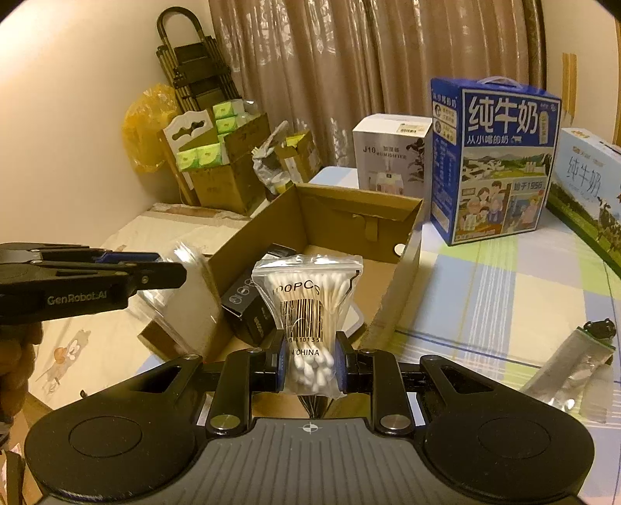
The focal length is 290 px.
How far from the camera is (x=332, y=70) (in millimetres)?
1323

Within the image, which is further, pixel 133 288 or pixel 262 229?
pixel 262 229

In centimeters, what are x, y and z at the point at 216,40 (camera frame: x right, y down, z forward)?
(-65.4, -160.0, 148.1)

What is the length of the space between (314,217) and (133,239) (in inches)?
49.09

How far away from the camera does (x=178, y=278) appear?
0.188 metres

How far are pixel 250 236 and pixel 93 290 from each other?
30.3cm

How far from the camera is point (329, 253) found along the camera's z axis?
51.7cm

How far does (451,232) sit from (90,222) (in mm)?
1674

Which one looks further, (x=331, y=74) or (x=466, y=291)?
(x=331, y=74)

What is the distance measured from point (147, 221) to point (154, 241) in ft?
0.850

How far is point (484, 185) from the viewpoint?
1.304 ft

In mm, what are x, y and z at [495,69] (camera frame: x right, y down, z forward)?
(861, -925, 896)

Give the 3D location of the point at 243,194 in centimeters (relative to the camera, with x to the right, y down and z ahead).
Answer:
(-30.0, -33.9, 126.0)

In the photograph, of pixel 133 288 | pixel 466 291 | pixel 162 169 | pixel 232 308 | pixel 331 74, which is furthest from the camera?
pixel 162 169

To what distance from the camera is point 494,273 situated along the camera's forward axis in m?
0.416

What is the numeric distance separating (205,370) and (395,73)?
5.147 feet

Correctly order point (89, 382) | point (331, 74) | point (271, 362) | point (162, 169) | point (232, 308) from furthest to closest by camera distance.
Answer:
point (162, 169), point (331, 74), point (89, 382), point (232, 308), point (271, 362)

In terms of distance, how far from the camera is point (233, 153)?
1.137 metres

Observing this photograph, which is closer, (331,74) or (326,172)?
(326,172)

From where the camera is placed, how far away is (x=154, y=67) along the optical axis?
4.055 feet

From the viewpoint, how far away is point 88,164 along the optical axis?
113.7 centimetres

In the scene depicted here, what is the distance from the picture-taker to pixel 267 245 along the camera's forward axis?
441mm

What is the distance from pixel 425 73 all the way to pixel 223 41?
1.367 metres
